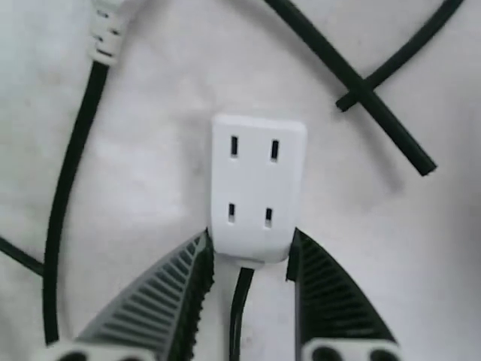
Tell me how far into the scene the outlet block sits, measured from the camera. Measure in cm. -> Approximately 10.1 cm
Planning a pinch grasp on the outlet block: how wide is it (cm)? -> Approximately 2.7 cm
